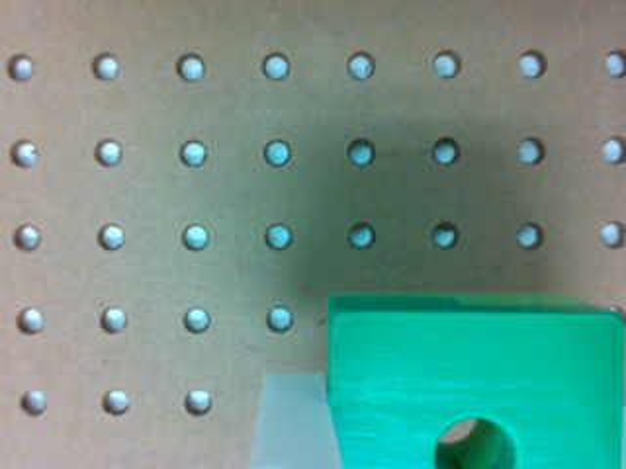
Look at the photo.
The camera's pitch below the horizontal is 87 degrees.
